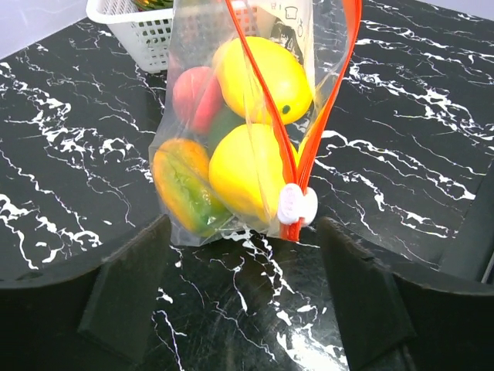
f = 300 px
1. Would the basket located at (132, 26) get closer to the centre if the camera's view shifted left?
yes
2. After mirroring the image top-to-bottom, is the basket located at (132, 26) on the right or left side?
left
